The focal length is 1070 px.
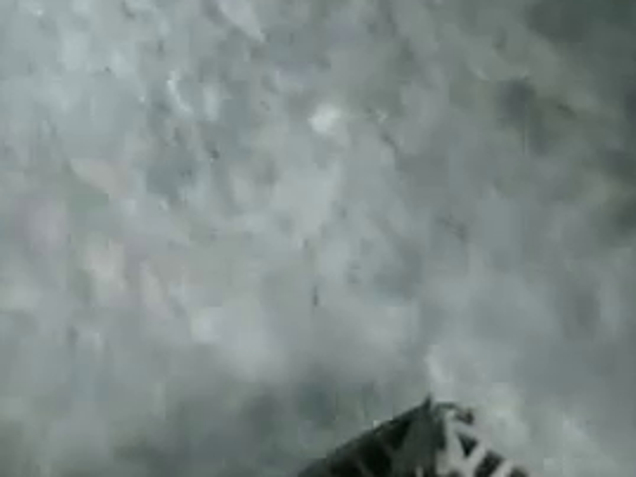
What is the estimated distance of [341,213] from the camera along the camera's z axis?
152 mm

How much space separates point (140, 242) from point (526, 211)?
0.056m

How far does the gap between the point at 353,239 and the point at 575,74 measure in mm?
39

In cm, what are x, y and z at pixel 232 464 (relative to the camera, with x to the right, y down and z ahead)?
(-1.2, 3.3, 15.7)

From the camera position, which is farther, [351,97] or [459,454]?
[351,97]

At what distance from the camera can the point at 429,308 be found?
5.84 inches

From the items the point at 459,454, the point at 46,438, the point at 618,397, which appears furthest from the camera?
the point at 46,438

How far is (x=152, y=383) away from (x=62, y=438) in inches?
0.63

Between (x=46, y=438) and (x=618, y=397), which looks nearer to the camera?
(x=618, y=397)

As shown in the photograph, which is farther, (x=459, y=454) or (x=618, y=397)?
(x=618, y=397)

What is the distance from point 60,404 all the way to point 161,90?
0.159 feet

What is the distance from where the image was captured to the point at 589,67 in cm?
14.2

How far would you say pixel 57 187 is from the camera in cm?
16.4

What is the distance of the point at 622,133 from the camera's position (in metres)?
0.141

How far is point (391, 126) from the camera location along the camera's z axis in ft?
0.491

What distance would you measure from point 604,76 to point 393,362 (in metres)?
0.049

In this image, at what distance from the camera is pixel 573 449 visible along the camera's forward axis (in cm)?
14.3

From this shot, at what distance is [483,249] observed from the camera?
0.146 m

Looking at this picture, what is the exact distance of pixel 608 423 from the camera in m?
0.141

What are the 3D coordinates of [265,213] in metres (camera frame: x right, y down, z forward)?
(-0.007, -0.004, 0.155)

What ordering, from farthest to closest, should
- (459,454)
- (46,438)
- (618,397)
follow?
(46,438) > (618,397) > (459,454)

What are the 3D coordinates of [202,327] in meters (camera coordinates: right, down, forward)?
(-0.016, 0.013, 0.158)
